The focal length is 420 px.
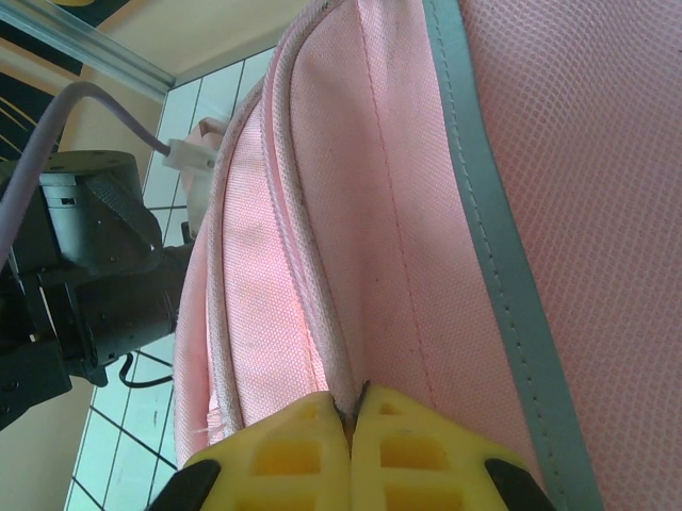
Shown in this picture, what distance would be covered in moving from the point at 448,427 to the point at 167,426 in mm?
491

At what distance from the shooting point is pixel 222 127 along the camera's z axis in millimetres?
472

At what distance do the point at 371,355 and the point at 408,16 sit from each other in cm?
10.4

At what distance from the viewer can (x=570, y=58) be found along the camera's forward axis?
0.12m

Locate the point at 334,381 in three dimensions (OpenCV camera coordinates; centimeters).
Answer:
(-0.1, 2.6, 8.8)

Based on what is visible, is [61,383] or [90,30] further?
[90,30]

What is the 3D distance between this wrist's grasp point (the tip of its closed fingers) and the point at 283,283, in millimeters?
45

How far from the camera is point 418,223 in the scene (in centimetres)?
12.5

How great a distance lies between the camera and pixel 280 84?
0.11 meters

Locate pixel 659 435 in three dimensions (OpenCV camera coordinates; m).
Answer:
(0.075, 0.042, 0.099)

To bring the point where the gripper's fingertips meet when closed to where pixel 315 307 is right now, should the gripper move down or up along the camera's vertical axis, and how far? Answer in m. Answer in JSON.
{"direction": "up", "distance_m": 0.024}

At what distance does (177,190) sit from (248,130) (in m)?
0.49

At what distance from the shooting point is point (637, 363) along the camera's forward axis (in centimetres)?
10.4

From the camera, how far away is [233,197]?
0.14 meters

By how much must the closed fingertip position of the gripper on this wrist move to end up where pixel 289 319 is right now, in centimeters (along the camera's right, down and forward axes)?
(-1.7, -1.7, 2.7)

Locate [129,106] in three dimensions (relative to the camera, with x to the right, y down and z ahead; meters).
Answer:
(-0.344, -0.249, 0.680)

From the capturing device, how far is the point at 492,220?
114 mm

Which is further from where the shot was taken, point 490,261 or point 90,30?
point 90,30

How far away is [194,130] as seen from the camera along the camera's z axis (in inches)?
18.77

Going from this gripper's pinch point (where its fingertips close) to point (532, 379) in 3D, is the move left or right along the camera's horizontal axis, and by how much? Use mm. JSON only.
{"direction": "right", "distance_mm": 45}

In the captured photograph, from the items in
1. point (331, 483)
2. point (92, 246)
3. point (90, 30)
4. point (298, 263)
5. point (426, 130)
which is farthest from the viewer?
point (90, 30)

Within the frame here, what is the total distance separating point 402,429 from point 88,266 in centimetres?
20.6

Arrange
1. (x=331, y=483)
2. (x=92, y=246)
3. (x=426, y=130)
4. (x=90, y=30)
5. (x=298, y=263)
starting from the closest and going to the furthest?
(x=331, y=483) < (x=298, y=263) < (x=426, y=130) < (x=92, y=246) < (x=90, y=30)

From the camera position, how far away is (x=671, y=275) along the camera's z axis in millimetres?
105

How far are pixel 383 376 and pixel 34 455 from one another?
70.3 centimetres

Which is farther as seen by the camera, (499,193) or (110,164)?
(110,164)

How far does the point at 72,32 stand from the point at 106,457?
1.950 feet
